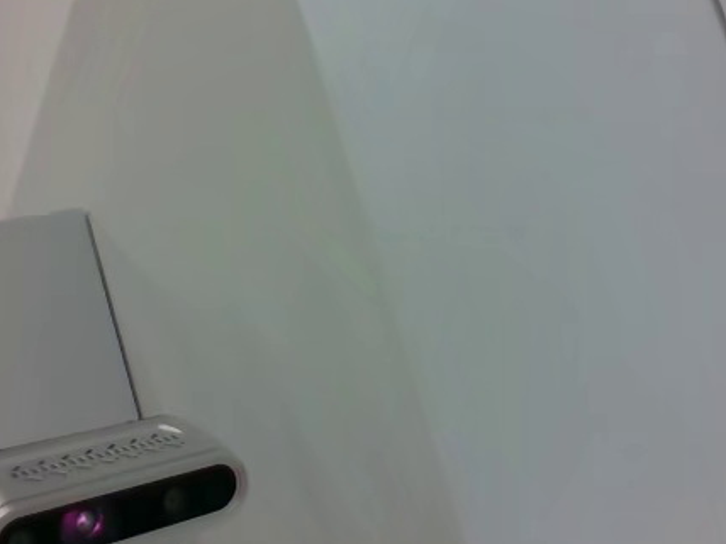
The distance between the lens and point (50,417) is 1.161 m.
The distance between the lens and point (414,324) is 0.689 m.
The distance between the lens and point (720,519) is 0.500 m.
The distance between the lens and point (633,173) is 0.514 m.
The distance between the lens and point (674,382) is 0.513 m.
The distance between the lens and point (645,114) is 0.505 m.
